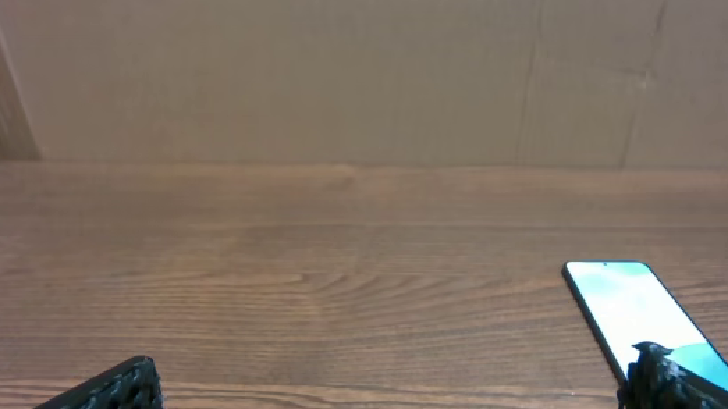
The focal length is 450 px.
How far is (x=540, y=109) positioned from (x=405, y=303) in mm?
355

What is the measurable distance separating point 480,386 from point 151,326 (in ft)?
0.824

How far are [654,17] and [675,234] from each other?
0.265m

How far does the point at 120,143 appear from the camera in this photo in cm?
63.5

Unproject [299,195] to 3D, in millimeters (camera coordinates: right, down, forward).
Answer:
(-76, -10, 544)

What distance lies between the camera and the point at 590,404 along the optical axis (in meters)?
0.278

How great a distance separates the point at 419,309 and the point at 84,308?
274mm

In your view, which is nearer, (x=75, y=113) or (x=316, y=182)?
(x=316, y=182)

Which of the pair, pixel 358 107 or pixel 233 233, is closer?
pixel 233 233

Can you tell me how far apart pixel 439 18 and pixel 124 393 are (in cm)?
54.7

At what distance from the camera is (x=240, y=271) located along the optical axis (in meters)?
0.412

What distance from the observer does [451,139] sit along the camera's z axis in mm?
607

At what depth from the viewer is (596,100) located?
574mm

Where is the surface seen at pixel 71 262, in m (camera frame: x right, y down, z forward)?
(-0.276, 0.055, 0.432)

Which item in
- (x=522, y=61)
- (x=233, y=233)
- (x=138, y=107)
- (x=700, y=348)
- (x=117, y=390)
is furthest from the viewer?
(x=138, y=107)

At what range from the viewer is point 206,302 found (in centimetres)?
37.6

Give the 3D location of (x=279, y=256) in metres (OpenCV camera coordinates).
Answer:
(-0.080, 0.050, 0.431)

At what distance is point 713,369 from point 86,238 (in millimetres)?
551

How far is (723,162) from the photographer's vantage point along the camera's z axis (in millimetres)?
599

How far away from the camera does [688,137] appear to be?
1.924ft

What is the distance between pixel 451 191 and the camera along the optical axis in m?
0.549

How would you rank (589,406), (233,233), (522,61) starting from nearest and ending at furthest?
1. (589,406)
2. (233,233)
3. (522,61)

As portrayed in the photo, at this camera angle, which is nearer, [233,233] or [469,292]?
[469,292]
